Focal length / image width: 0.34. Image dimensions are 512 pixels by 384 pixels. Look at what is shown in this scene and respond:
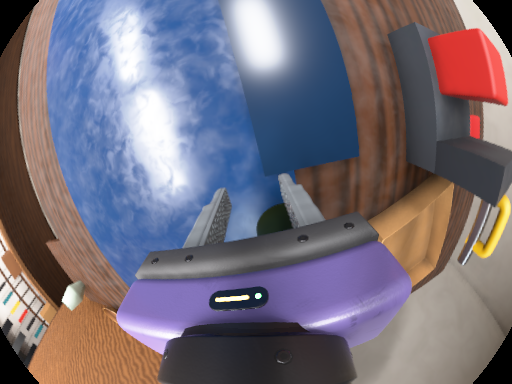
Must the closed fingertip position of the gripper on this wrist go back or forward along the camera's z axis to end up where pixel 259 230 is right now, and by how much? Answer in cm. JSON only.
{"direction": "forward", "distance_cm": 4.6}

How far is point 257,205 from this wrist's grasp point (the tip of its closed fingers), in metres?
0.065

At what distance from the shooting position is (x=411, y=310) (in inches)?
38.95

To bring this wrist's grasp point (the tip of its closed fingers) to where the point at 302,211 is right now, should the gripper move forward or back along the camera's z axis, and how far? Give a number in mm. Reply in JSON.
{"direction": "back", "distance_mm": 82}

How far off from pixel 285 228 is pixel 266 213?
56mm

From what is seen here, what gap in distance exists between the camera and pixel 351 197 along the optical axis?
10.05 inches

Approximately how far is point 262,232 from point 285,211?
4.1 centimetres

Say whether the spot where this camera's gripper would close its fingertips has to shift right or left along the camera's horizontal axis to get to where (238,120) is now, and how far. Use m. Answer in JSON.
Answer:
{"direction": "left", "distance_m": 0.020}

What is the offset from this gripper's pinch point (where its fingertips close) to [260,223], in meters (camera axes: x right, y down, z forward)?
(0.008, 0.045, 0.055)

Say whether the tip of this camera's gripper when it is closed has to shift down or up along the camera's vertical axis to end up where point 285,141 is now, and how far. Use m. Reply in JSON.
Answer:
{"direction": "up", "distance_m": 0.062}

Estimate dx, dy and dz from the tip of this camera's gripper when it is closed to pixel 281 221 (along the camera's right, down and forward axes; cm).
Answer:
(3.3, 3.6, 2.1)

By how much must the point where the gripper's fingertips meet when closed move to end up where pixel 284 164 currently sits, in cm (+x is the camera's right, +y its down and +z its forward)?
(3.9, -3.5, 3.5)

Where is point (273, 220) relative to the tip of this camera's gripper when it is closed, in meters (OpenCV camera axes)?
(0.024, 0.036, 0.031)

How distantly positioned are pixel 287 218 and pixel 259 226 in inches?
1.88

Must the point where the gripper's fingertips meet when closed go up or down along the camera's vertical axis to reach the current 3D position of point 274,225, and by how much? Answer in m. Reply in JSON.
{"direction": "down", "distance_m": 0.041}

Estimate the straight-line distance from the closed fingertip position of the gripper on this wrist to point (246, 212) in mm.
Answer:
73

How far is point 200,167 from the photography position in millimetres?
224

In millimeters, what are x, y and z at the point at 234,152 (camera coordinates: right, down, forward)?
(-27, -50, 217)

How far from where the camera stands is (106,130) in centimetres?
19.4

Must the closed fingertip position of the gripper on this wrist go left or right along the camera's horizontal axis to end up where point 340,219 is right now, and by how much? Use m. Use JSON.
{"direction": "right", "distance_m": 0.039}
